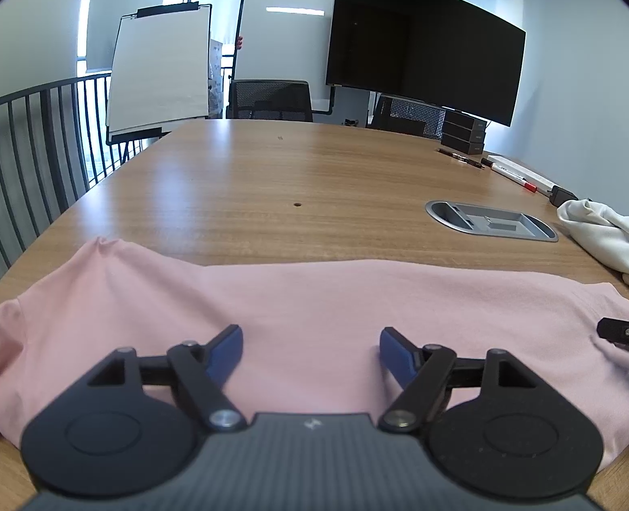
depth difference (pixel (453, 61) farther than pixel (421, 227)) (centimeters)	88
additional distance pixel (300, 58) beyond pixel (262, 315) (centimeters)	106
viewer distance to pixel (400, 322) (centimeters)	16
